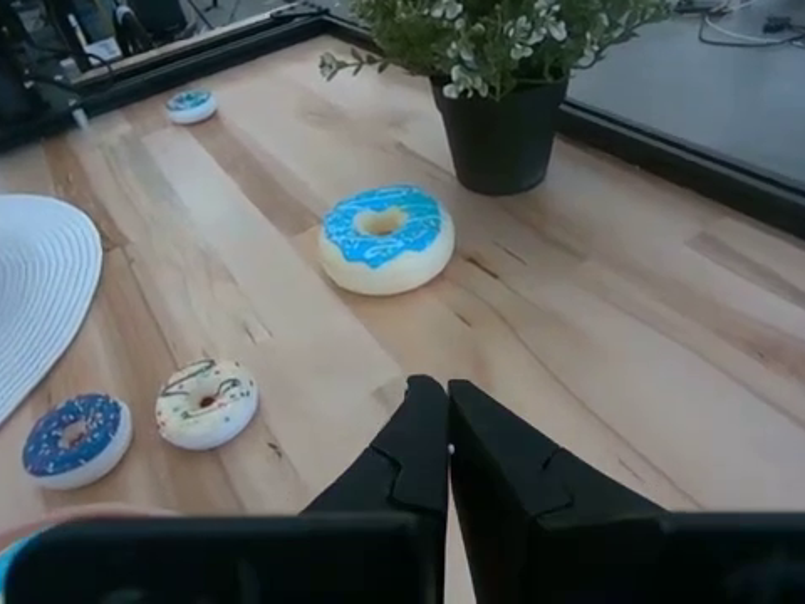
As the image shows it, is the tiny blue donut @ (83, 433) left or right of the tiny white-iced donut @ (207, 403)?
left
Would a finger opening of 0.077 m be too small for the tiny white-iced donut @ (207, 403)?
no
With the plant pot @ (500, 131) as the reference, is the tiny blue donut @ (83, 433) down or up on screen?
down
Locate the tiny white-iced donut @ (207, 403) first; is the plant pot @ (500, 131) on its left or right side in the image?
right
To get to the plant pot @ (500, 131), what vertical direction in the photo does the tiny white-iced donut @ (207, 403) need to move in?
up
